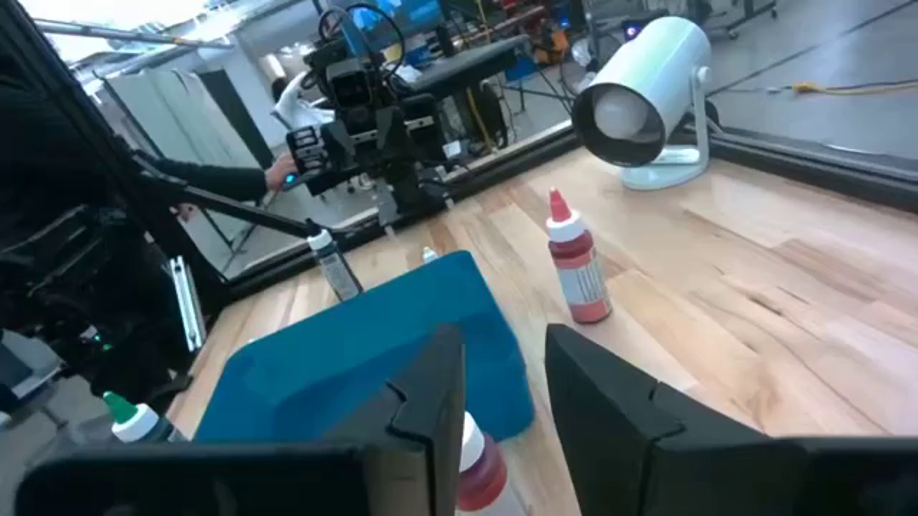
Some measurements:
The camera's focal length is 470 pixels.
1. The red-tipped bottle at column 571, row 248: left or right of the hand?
Right.
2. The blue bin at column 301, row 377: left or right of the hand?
Left.
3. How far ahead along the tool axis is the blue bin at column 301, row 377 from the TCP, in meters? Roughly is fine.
0.30 m.
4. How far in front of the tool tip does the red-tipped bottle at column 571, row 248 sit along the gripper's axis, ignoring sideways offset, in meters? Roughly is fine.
0.24 m.
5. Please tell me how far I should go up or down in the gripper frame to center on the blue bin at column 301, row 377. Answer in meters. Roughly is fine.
Down by 0.22 m.
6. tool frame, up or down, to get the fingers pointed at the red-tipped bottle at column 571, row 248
Down.
